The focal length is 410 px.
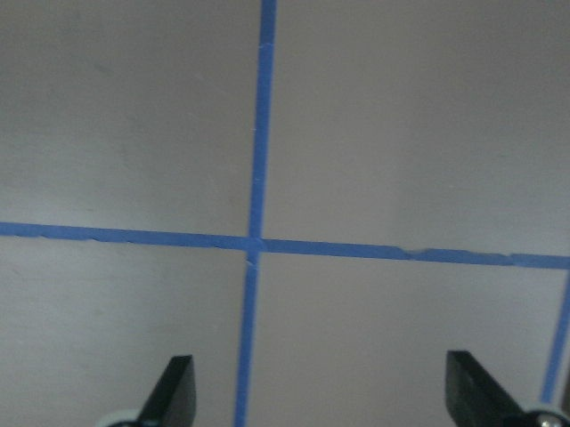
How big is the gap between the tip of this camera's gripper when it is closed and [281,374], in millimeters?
173

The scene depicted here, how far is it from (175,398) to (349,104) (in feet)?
0.722

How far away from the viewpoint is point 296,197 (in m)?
0.293

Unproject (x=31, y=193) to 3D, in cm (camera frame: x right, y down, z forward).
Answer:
(-17.9, -1.5, 29.1)

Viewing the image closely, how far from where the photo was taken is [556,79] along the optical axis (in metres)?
0.280

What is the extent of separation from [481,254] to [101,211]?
277 mm

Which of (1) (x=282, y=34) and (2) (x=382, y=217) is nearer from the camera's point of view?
(1) (x=282, y=34)

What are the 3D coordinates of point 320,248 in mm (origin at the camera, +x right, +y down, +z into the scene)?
(25, 24, 301)

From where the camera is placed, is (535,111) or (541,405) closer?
(535,111)

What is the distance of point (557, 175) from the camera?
0.293m

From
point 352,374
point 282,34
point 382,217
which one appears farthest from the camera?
point 352,374

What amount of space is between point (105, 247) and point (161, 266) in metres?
0.042

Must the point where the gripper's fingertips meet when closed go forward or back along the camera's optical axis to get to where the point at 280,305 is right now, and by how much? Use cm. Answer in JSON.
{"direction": "forward", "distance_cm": 14.8}

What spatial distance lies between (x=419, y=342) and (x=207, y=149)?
0.703 ft

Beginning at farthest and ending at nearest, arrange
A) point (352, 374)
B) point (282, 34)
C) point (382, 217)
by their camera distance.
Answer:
1. point (352, 374)
2. point (382, 217)
3. point (282, 34)

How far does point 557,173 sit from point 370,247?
0.142 meters

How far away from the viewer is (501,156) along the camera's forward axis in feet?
0.952

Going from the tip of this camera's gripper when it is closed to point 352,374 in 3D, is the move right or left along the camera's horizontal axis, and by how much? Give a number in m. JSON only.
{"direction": "right", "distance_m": 0.039}

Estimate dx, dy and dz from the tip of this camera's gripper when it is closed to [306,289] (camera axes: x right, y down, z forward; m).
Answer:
(0.003, -0.003, 0.146)

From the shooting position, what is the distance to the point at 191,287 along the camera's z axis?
30.5 centimetres

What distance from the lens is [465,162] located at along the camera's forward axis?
0.953ft

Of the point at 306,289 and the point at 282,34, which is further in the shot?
the point at 306,289

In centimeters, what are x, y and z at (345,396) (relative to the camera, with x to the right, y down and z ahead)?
(4.6, 14.2, 32.4)

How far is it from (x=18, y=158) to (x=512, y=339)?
1.265 feet

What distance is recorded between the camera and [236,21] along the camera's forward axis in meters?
0.271

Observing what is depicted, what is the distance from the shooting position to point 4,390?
12.58 inches

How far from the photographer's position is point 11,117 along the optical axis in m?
0.281
